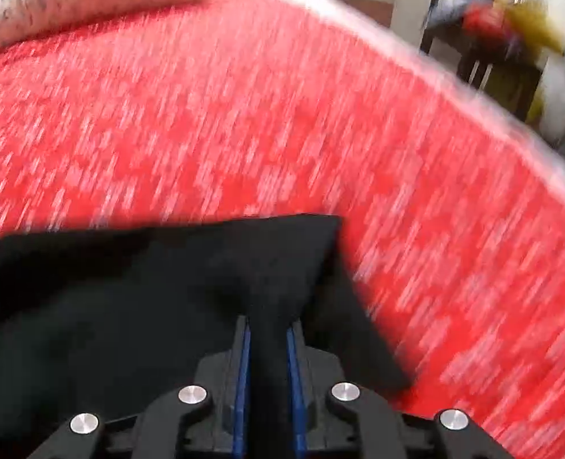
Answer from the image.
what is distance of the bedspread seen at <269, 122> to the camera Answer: 14.0 inches
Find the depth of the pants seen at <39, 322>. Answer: 6.5 inches
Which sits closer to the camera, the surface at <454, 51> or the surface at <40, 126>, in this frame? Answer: the surface at <40, 126>
